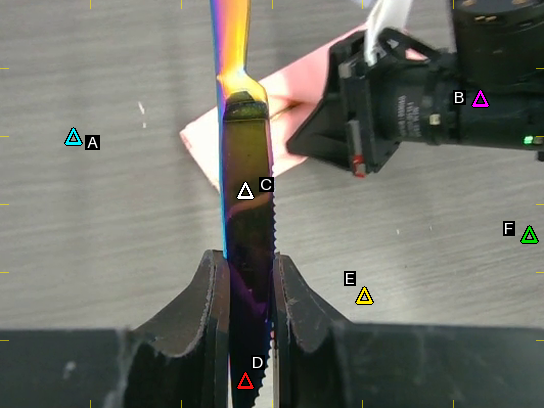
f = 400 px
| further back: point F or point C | Point F. |
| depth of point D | 0.123 meters. |
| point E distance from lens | 0.379 meters. |
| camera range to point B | 0.248 meters. |
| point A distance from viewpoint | 0.368 meters. |
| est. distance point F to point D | 0.400 meters. |
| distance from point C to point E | 0.277 meters. |
